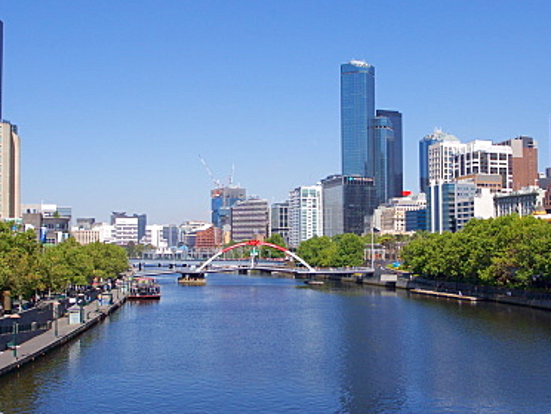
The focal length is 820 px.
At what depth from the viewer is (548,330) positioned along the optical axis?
62.7 m

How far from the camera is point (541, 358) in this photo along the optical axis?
154 feet

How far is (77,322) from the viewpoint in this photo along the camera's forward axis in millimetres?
65052

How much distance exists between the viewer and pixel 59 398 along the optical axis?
3710cm

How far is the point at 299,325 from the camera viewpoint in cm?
7269

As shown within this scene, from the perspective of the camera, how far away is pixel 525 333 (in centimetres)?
6106

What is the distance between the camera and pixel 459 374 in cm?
4140

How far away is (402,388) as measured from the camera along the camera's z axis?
38354mm
